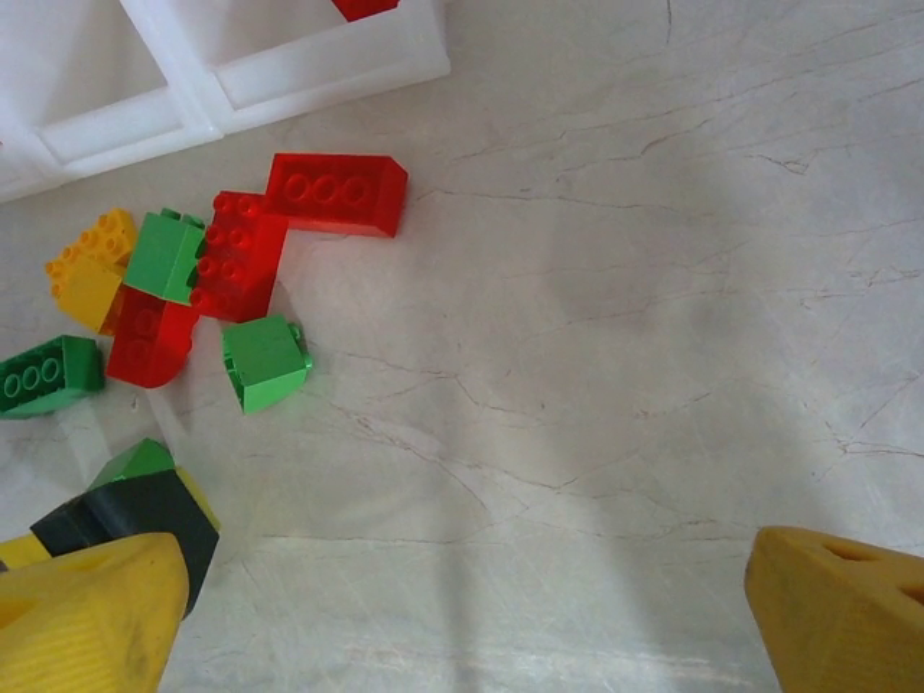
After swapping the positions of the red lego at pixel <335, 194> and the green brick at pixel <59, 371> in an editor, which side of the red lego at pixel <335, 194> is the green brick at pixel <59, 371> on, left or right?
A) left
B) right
B) right
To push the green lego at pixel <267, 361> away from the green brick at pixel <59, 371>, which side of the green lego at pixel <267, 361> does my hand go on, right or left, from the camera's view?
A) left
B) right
A) left
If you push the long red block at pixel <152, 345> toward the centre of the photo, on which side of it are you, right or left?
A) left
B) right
A) left
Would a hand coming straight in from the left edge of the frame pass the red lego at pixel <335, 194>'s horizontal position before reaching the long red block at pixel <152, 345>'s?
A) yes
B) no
B) no
